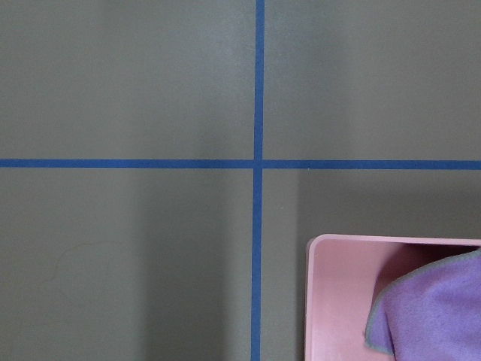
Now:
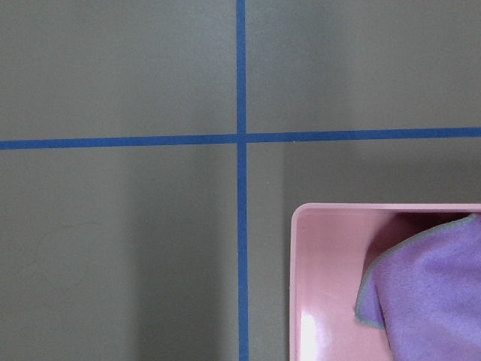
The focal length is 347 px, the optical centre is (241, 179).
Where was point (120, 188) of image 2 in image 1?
[139, 209]
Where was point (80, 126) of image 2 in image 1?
[102, 148]
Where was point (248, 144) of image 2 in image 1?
[264, 170]
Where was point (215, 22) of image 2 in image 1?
[235, 52]
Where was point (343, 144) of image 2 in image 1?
[355, 173]
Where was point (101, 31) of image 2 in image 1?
[125, 57]
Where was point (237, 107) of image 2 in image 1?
[254, 134]
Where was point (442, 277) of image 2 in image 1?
[451, 308]
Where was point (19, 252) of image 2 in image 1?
[39, 268]
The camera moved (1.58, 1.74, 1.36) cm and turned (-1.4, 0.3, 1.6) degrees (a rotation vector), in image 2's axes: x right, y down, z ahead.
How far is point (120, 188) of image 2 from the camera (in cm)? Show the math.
In image 1: (139, 209)
Lens distortion: small
Without the rotation = (139, 209) rotated by (1.4, -0.3, -1.6) degrees = (138, 203)
Disparity in x = 138 − 120 = 18 px
Pixels from centre = 138 − 241 = -103 px
Depth = (focal length × move right − pixels from centre × move ahead) ÷ disparity = (347 × 1.58 − (-103) × 1.36) ÷ 18 = (548.26 − (-140.08)) ÷ 18 = 688.34 ÷ 18 = 38.2 cm
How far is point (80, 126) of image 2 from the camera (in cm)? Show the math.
In image 1: (102, 148)
Lens distortion: small
Without the rotation = (102, 148) rotated by (1.4, -0.3, -1.6) degrees = (99, 143)
Disparity in x = 99 − 80 = 19 px
Pixels from centre = 99 − 241 = -142 px
Depth = (focal length × move right − pixels from centre × move ahead) ÷ disparity = (347 × 1.58 − (-142) × 1.36) ÷ 19 = (548.26 − (-193.12)) ÷ 19 = 741.38 ÷ 19 = 39.0 cm
